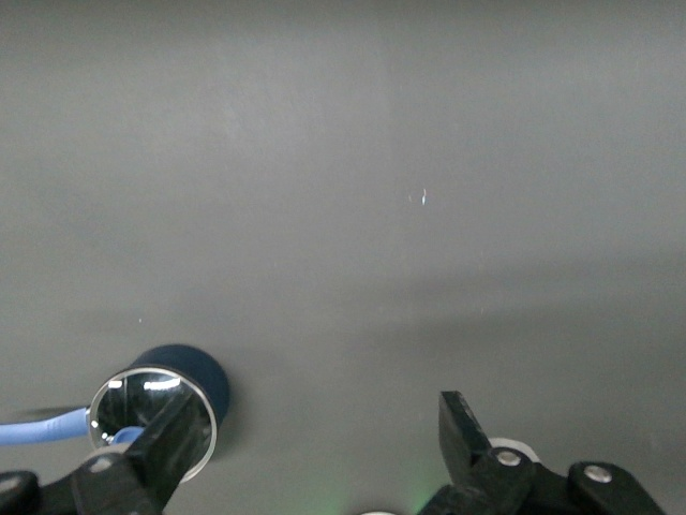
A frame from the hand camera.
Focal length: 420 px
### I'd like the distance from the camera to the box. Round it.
I don't see the box anywhere in the frame.

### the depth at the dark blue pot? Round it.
Approx. 58 cm

